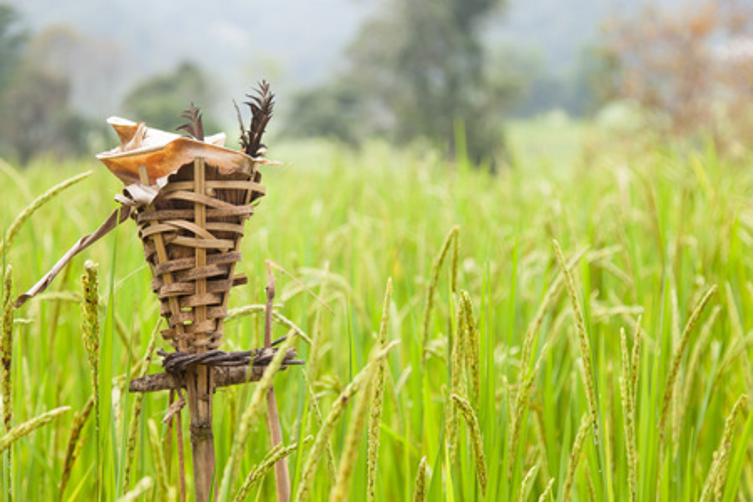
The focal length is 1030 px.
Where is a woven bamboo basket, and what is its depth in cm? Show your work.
Position in the image: (198, 248)
Edge pixels: (183, 352), (208, 164)
Size in the image = sqrt((208 - 183)**2 + (352 - 164)**2) = 190 px
True size ~ 22.0 cm
Distance = focal length * true size / size in the image = 1030 * 22.0 / 190 = 119.3 cm
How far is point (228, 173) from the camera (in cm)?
120.1
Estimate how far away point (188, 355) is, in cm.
118.3
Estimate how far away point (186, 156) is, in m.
1.17
